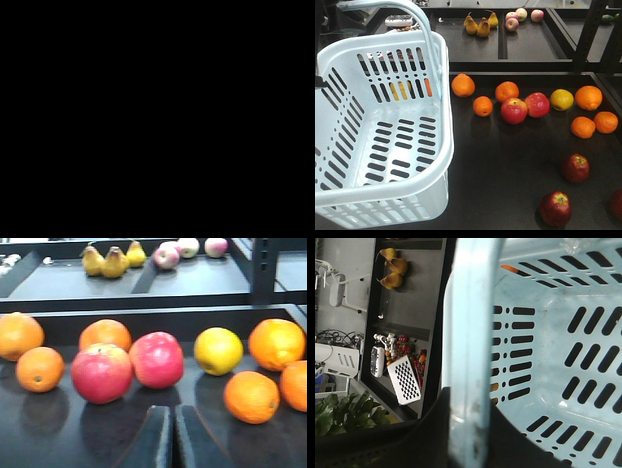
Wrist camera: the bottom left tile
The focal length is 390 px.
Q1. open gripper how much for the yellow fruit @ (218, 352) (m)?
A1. Close to 0.081 m.

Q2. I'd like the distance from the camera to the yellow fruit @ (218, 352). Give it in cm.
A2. About 66.3 cm.

